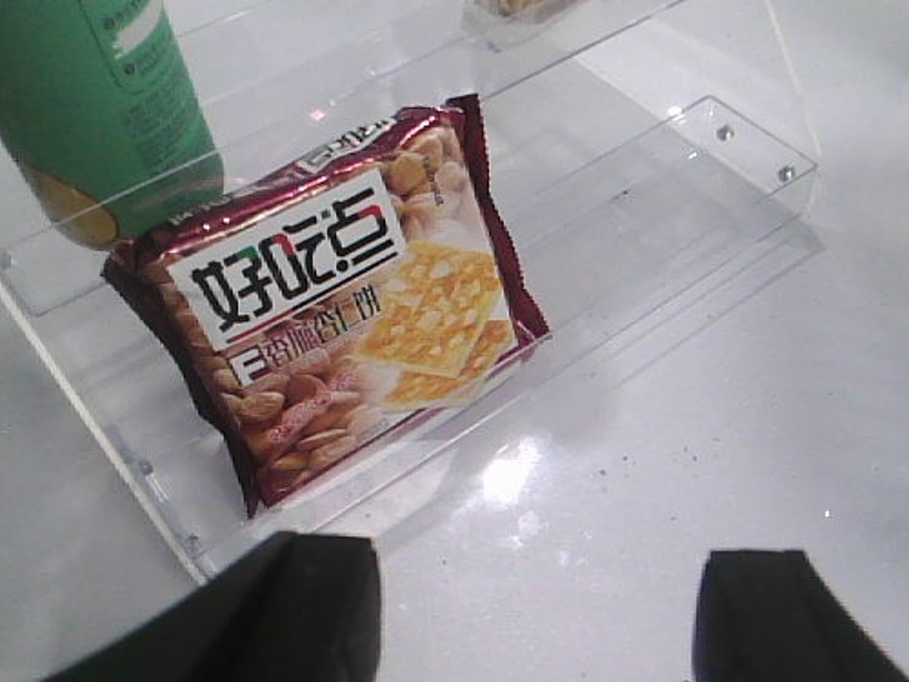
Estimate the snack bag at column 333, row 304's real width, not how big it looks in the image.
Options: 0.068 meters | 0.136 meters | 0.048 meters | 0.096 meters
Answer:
0.136 meters
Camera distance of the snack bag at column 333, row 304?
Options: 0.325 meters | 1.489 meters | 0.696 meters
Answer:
0.325 meters
